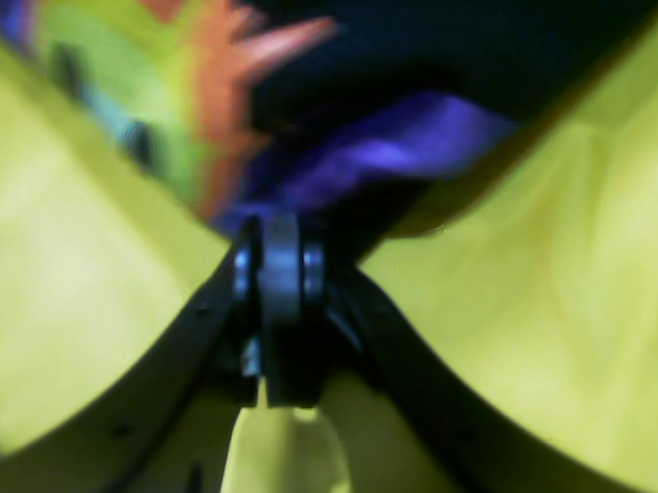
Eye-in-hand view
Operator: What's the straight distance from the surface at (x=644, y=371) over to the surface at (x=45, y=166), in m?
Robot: Straight line: 0.207 m.
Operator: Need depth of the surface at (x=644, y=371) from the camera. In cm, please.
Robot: Looks like 14.0 cm.
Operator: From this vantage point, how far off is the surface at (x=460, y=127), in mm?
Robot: It's roughly 136 mm from the lens.
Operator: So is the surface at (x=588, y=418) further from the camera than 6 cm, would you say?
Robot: yes
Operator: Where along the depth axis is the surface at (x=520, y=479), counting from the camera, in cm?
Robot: The camera is 5.0 cm from the surface at (x=520, y=479).
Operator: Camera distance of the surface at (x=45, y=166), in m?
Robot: Estimated at 0.157 m.
